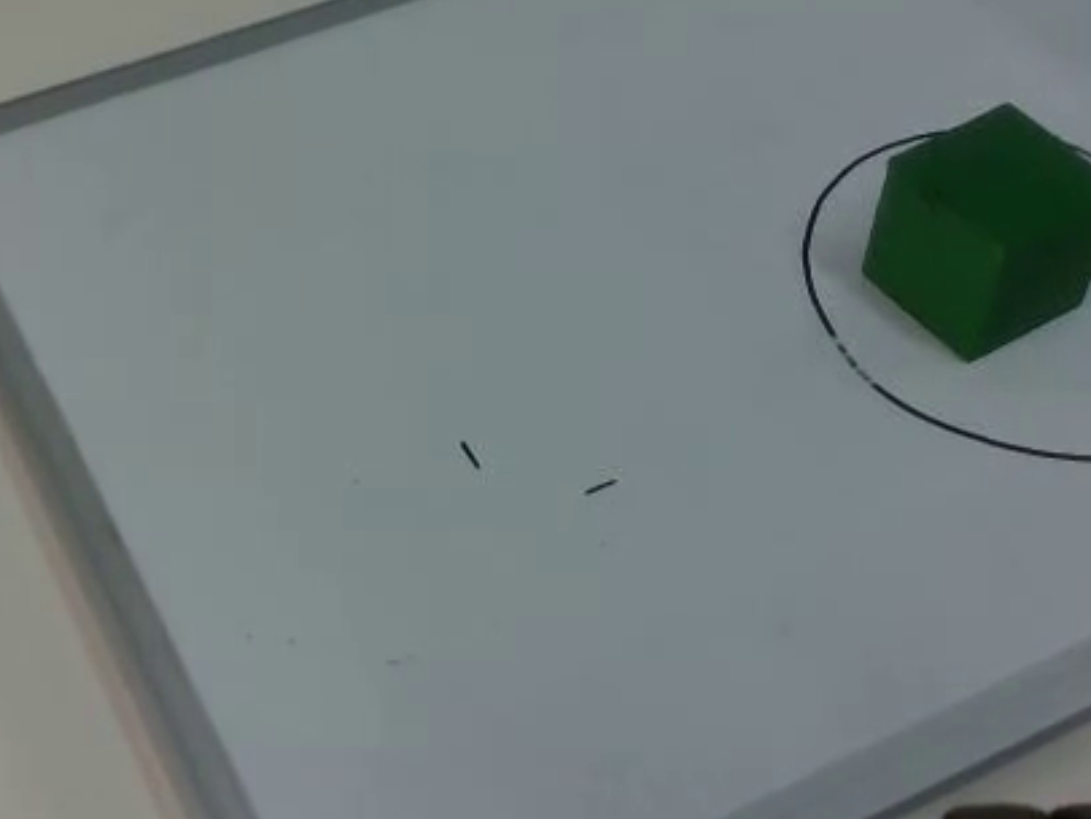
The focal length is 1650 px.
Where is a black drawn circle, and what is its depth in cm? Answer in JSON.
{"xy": [1033, 451], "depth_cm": 49.7}
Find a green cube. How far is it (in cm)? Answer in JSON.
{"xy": [992, 230], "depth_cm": 48.4}
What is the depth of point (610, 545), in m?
0.48
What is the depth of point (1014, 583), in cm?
46.5
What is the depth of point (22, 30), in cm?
66.6
